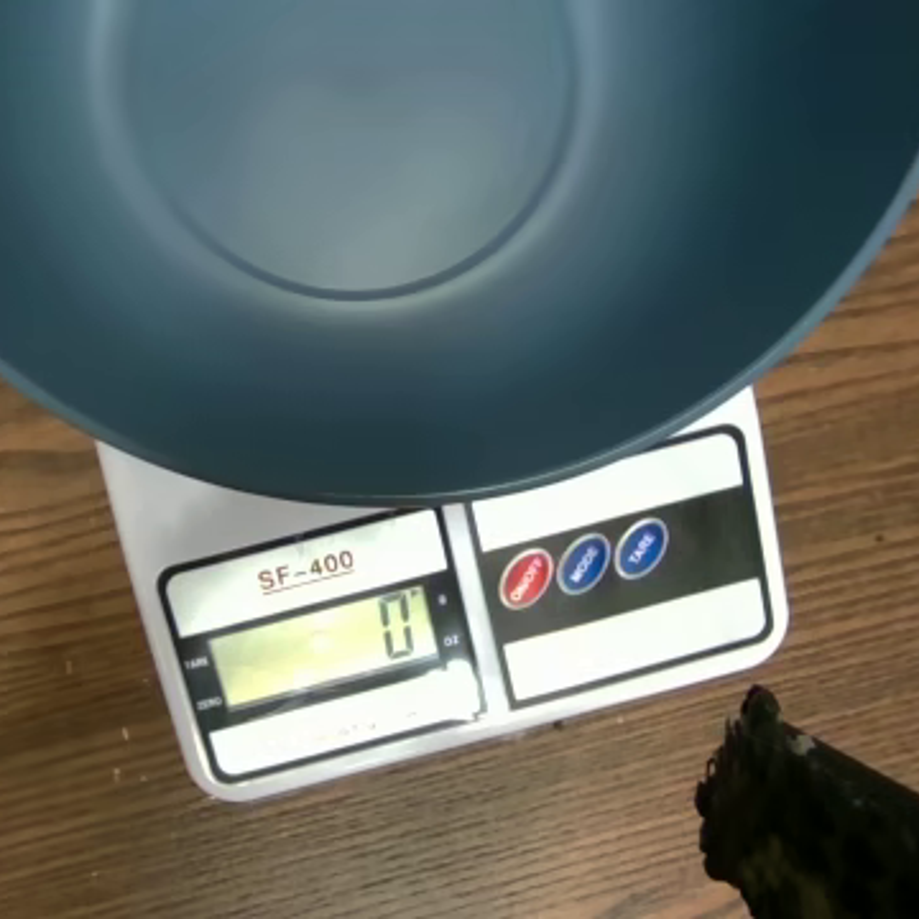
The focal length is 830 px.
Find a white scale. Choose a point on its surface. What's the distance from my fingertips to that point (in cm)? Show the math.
Where the fingertips would meet: at (329, 755), depth ≈ 9.5 cm
White scale: at (376, 636), depth ≈ 19.7 cm
Forward = object depth − fingertip depth = 19.7 − 9.5 = 10.2 cm
Right of the fingertips ≈ 1.0 cm
Down from the fingertips ≈ 0.8 cm
Total distance = √(forward² + right² + down²) = √(10.2² + 1.0² + 0.8²) = 10.3 cm
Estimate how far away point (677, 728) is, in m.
0.22
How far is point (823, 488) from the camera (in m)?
0.22
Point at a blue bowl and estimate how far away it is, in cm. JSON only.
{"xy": [376, 246], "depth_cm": 18.0}
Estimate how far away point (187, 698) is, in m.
0.20
